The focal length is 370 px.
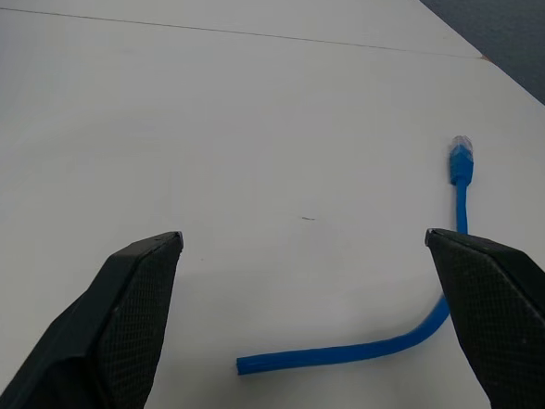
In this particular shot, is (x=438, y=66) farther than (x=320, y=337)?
Yes

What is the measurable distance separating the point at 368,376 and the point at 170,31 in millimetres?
273

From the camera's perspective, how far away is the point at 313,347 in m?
0.129

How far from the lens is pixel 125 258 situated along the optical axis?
0.075 m

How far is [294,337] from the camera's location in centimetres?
13.0

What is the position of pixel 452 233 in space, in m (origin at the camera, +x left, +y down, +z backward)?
(-0.047, 0.008, -0.097)

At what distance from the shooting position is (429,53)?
1.259 ft

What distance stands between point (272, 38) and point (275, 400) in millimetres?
289

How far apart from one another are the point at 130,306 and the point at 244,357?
0.208ft

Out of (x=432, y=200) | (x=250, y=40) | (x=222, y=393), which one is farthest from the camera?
(x=250, y=40)

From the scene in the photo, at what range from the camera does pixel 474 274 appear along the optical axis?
0.259 feet

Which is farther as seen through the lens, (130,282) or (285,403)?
(285,403)

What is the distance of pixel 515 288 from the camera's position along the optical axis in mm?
66

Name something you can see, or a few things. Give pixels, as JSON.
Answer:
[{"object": "short blue cable", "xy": [384, 345]}]

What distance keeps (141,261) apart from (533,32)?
67.9cm

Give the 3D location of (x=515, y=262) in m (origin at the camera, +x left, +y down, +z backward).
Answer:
(-0.048, 0.011, -0.072)

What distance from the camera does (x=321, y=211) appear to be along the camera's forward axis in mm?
178

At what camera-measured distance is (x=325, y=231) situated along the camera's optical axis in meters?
0.169
